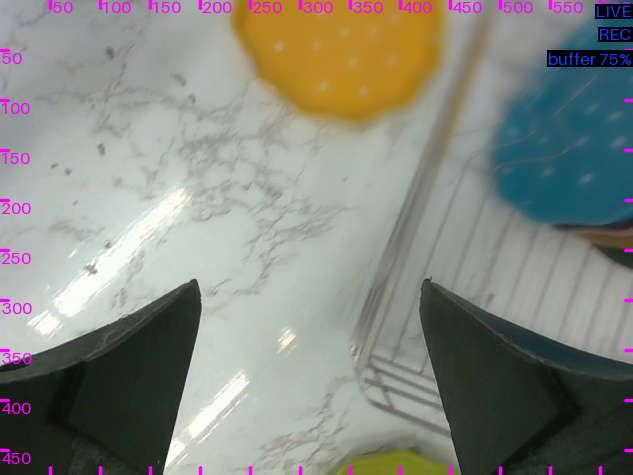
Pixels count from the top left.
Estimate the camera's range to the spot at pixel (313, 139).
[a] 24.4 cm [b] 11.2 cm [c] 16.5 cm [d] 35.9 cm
[d]

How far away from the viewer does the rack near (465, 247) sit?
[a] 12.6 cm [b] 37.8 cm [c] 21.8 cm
[b]

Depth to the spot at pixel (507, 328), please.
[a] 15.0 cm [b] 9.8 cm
[b]

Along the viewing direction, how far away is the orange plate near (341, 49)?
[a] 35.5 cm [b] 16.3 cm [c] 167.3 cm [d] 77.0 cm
[a]

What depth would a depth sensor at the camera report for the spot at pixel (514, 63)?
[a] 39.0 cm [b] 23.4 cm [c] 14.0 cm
[a]

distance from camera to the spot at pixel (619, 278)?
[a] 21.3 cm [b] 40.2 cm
[b]

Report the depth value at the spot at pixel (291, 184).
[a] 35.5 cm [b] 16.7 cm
[a]

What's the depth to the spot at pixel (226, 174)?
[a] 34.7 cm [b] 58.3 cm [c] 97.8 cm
[a]

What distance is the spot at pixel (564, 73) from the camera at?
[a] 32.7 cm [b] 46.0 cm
[a]

